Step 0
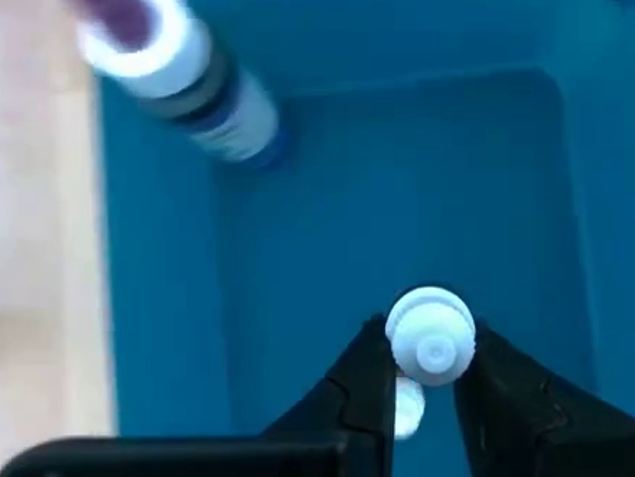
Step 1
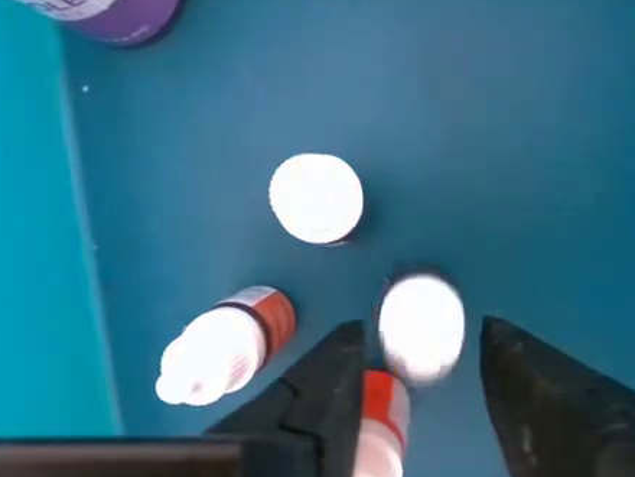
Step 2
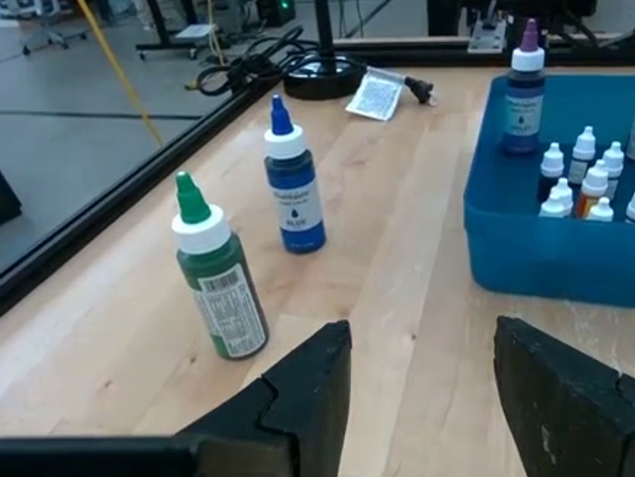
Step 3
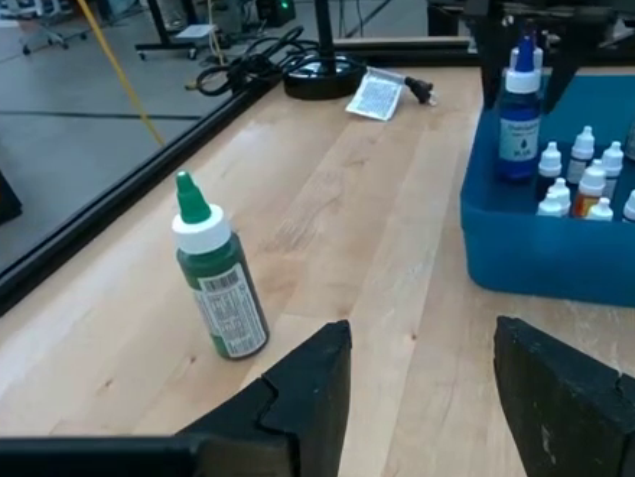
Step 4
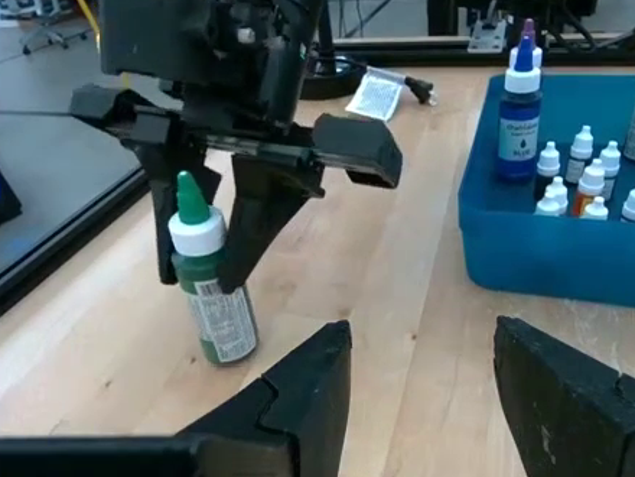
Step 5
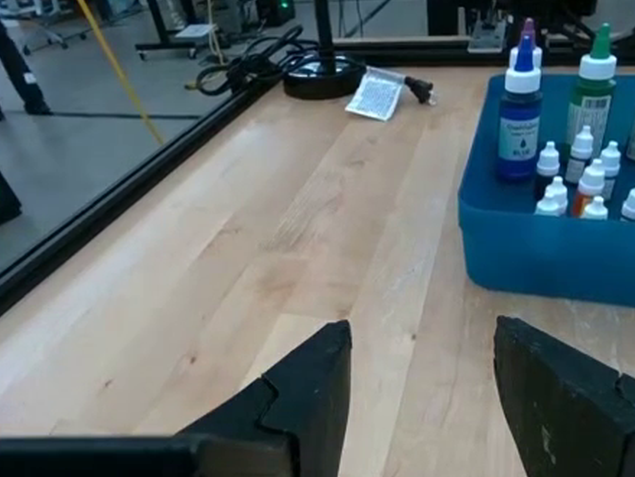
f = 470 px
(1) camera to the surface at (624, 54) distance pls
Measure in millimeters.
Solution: Roughly 602 mm.
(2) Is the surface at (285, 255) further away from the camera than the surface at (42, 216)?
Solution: No.
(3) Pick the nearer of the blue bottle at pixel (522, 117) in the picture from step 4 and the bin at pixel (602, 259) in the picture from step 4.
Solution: The bin.
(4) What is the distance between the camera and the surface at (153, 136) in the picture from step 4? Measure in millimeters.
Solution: Roughly 263 mm.
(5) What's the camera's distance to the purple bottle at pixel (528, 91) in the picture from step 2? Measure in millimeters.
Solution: Roughly 418 mm.
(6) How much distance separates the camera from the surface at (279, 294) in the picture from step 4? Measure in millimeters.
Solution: Roughly 354 mm.
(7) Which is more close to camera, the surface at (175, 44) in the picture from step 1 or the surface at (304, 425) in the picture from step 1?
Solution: The surface at (304, 425) in the picture from step 1.
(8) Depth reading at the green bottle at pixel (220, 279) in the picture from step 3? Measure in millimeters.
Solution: Roughly 265 mm.
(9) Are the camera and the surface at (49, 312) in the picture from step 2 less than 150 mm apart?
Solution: No.
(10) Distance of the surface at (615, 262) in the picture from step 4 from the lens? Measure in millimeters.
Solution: Roughly 263 mm.
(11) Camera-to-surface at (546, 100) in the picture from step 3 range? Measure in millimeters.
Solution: Roughly 365 mm.
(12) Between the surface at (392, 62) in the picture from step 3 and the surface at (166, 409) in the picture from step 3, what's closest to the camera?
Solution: The surface at (166, 409) in the picture from step 3.
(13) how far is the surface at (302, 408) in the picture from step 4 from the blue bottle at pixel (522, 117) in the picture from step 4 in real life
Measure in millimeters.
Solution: Roughly 381 mm.
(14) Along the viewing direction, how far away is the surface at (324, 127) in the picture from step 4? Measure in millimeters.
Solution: Roughly 228 mm.
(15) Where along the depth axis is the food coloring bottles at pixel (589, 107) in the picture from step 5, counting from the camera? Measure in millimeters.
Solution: Roughly 375 mm.
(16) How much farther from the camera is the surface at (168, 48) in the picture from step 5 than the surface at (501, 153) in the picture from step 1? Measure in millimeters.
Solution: 3432 mm.
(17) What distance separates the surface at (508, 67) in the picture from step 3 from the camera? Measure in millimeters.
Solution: Roughly 374 mm.
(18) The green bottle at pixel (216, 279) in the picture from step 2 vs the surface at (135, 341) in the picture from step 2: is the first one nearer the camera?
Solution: Yes.
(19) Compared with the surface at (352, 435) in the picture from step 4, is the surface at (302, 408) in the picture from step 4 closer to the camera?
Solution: Yes.
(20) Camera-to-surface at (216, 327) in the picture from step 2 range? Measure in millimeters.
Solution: Roughly 286 mm.
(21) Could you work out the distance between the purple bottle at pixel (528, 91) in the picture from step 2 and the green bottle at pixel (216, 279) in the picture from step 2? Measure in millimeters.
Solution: Roughly 337 mm.
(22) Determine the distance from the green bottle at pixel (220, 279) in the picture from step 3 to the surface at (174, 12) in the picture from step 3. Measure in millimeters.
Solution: Roughly 3814 mm.
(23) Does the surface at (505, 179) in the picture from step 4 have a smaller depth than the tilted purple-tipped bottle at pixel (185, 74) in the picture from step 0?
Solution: No.
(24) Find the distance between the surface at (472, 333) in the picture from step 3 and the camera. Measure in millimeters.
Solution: Roughly 293 mm.
